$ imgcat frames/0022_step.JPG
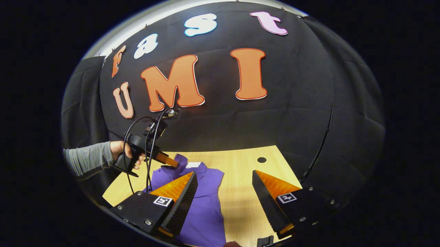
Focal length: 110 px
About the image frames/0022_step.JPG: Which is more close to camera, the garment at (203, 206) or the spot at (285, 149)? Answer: garment at (203, 206)
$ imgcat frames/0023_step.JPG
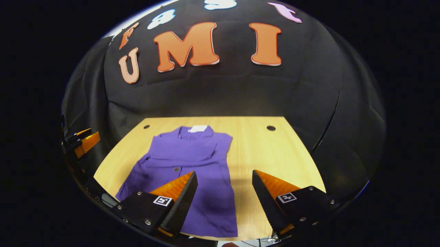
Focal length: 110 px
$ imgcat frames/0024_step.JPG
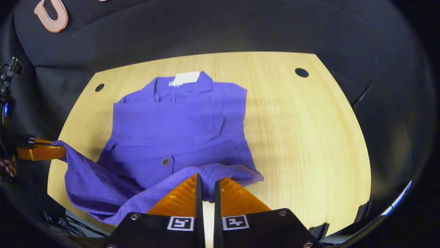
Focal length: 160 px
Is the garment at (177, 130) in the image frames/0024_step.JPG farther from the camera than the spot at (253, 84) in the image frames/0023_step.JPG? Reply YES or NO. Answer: NO
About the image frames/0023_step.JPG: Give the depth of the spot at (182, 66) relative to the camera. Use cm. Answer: 48.7
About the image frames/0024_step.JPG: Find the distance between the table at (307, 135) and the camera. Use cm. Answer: 35.3
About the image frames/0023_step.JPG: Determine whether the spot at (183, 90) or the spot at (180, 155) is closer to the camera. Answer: spot at (180, 155)
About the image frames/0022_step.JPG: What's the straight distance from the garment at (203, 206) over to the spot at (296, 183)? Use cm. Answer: 43.8
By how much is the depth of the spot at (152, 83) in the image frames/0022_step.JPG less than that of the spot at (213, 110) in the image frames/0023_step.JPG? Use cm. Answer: 19.6
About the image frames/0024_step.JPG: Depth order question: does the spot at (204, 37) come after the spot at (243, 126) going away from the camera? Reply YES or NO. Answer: YES
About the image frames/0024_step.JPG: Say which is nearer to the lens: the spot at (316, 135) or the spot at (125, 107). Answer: spot at (316, 135)
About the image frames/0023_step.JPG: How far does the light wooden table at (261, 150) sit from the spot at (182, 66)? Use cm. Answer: 60.8
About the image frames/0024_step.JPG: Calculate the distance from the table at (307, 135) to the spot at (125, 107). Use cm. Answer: 54.7
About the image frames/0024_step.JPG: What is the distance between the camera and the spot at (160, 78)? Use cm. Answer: 50.6
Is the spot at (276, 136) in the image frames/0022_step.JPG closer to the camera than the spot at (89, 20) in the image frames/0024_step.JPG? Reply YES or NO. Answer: NO
